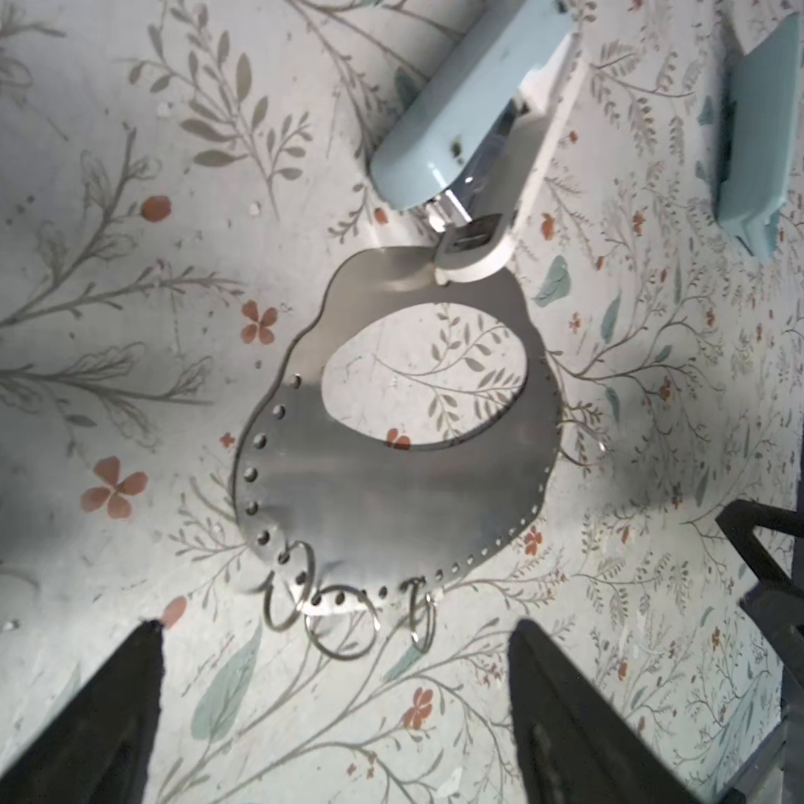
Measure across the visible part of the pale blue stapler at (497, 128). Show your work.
Physical size ≈ 4.9 cm
Edges: (432, 78), (548, 168)
Apparent size = √((548 - 432)² + (168 - 78)²) = 147 px
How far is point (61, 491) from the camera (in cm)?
11.4
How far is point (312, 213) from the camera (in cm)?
15.2
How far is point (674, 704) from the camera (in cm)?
36.3
